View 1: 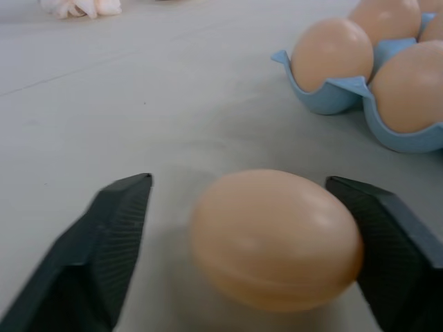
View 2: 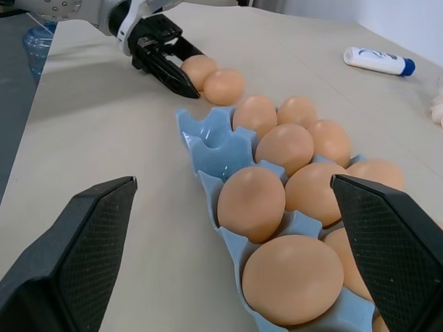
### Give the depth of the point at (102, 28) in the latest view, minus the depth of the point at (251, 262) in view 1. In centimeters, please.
28.7

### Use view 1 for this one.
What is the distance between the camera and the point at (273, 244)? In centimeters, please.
6.5

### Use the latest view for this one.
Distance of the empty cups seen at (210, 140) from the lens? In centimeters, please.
26.7

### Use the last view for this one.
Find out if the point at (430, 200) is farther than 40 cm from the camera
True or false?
False.

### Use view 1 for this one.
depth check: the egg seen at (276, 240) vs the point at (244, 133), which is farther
point at (244, 133)

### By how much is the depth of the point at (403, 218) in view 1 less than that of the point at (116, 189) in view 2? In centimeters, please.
2.1

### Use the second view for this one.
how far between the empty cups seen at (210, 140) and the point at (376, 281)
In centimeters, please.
20.5

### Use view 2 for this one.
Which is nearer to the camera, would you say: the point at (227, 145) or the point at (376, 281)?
point at (376, 281)

